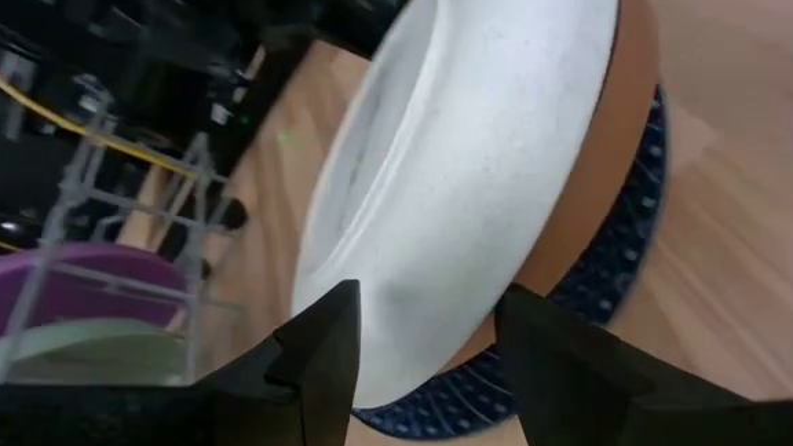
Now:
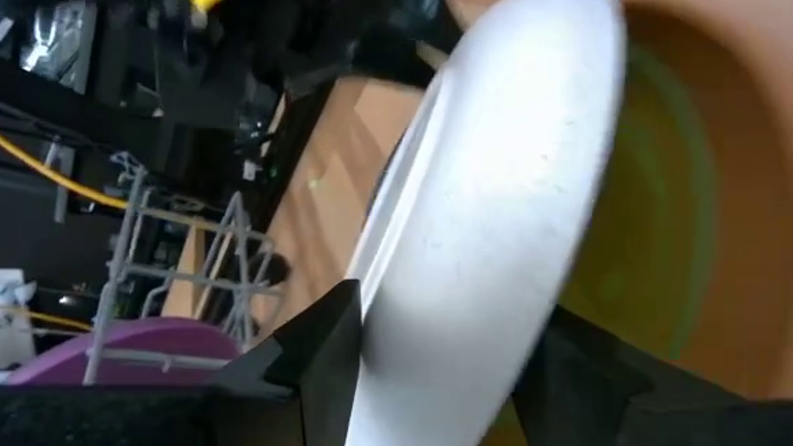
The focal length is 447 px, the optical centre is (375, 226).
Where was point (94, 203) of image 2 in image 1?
[52, 125]
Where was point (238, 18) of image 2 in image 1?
out of view
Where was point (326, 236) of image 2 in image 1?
[287, 188]
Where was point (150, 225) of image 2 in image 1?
[111, 157]
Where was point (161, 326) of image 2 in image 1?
[110, 252]
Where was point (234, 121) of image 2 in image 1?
[206, 64]
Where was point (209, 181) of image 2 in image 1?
[177, 118]
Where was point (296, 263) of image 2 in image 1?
[255, 212]
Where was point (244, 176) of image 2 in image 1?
[212, 118]
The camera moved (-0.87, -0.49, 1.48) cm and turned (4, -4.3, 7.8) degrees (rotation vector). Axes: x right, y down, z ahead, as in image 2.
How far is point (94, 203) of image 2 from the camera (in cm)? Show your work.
Same point in image 1: (52, 125)
Lens distortion: small
With the camera's turn undone = (52, 125) rotated by (-4, 4.3, -7.8) degrees = (95, 201)
Parallax in y = 201 - 203 = -2 px, too small to triangulate
Depth by eye ≈ 85.3 cm
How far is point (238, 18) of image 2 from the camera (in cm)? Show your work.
Same point in image 1: out of view, so can't triangulate
Depth by eye ≈ 17.1 cm
